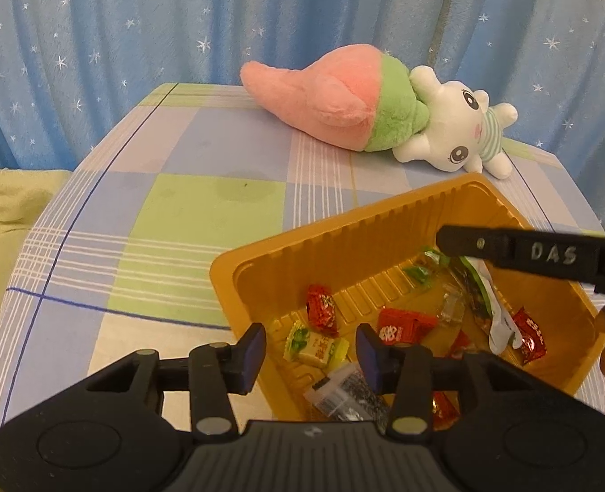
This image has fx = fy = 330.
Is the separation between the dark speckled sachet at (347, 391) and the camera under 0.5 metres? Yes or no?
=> yes
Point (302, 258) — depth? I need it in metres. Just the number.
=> 0.234
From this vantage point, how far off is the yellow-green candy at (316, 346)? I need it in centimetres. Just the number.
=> 23.4
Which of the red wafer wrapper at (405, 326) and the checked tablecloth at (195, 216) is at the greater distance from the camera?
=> checked tablecloth
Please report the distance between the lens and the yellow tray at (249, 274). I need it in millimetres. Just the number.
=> 216
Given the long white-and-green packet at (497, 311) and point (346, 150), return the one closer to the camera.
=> long white-and-green packet at (497, 311)
